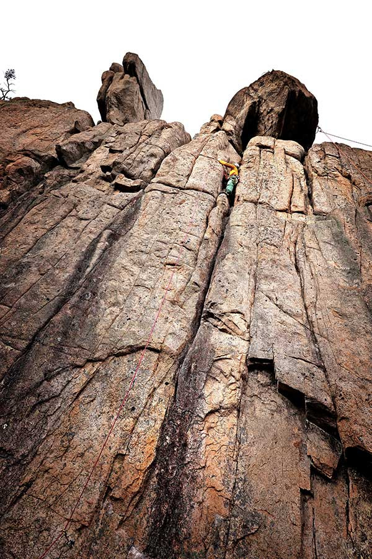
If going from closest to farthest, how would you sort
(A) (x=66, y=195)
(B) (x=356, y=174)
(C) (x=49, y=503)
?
(C) (x=49, y=503)
(A) (x=66, y=195)
(B) (x=356, y=174)

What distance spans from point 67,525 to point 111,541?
0.87m

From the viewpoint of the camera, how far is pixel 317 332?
7.07 meters

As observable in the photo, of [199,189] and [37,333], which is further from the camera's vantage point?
[199,189]

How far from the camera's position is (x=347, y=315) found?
291 inches

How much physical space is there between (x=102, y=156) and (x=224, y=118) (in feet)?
31.8

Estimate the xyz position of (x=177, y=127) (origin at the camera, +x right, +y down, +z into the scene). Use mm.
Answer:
(-516, -9386, 15578)

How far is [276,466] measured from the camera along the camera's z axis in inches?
203

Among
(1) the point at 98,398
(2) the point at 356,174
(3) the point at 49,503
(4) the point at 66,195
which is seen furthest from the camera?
(2) the point at 356,174

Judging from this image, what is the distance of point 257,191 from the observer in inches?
452

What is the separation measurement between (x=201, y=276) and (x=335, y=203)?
23.1 ft

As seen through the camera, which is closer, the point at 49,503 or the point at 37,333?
the point at 49,503

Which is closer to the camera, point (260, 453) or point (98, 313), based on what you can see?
point (260, 453)

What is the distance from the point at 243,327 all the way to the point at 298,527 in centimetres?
409

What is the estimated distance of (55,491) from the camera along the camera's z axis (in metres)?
4.96

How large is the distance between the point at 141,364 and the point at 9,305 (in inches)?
167

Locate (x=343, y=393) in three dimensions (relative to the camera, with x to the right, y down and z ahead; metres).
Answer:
(3.65, 2.63, 5.85)

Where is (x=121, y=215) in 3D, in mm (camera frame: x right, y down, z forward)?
(-2584, -2559, 10172)

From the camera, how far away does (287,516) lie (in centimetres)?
466

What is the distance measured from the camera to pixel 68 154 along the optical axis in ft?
40.7

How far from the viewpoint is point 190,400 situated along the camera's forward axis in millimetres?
6004

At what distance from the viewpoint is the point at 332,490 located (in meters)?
5.06

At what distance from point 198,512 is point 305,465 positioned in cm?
236
